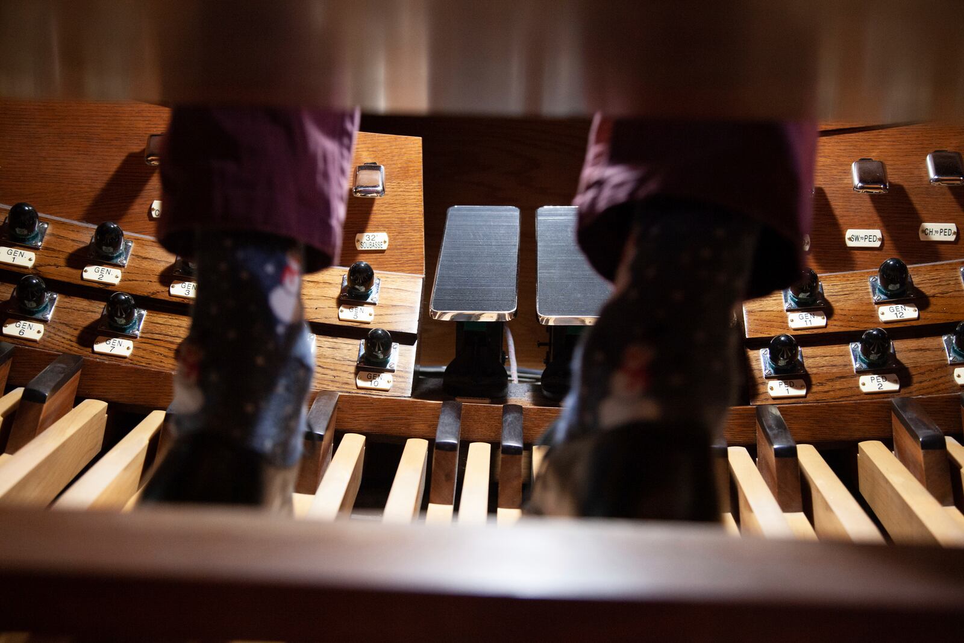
<question>Quick check: width of the dark wood sharp pedal at column 444, row 464?</question>
<answer>0.8 inches</answer>
<question>What is the depth value of the wooden pedal key at column 781, row 467?</question>
<answer>31.0 inches</answer>
<question>i need the depth for the white cable at column 511, row 356</question>
<answer>41.6 inches</answer>
<question>Give me the depth of the dark wood sharp pedal at column 444, row 464.</question>
<answer>30.9 inches</answer>
